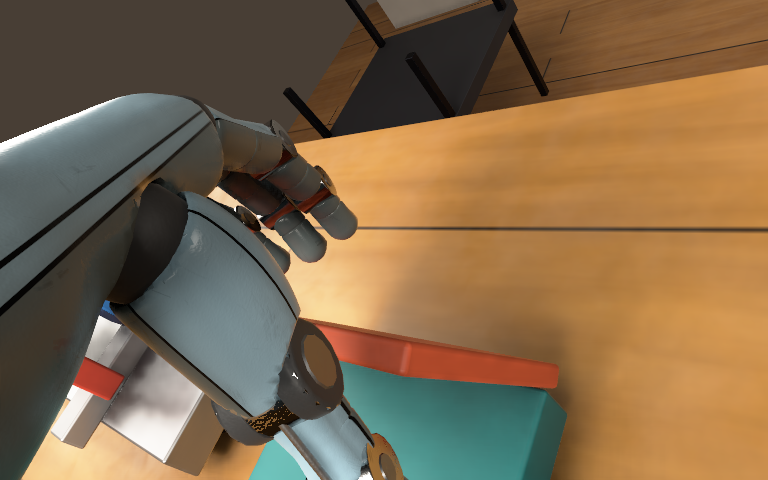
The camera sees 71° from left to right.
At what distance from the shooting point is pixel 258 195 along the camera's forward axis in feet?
0.75

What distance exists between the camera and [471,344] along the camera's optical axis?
29.2 cm

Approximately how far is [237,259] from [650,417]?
192 mm

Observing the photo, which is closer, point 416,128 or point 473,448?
point 473,448

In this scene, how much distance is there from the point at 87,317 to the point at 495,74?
2.29m

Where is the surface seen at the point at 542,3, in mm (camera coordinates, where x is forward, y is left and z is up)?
(2312, -683, 1019)

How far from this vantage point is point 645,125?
0.31 m

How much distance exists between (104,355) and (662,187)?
38.9 cm

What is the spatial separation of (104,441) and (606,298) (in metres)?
0.41

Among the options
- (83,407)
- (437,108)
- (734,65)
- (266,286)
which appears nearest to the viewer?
(266,286)

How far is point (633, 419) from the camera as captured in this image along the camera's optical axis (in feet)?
0.73

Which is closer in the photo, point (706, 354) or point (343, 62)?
point (706, 354)

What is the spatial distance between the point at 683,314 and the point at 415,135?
0.859ft

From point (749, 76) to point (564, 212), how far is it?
0.12 metres

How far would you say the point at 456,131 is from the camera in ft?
1.36

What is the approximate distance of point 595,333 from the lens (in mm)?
256

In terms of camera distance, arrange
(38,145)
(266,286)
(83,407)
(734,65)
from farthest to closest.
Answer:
(734,65) → (83,407) → (266,286) → (38,145)

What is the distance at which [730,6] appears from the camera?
1681mm

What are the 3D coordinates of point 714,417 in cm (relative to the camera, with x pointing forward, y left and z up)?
(20.8, -12.8, -6.9)

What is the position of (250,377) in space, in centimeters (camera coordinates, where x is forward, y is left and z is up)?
(11.1, 2.8, -2.9)

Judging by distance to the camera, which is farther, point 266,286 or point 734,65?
point 734,65

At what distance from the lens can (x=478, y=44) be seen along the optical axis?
52.75 inches

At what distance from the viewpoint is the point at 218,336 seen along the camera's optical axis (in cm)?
10.5
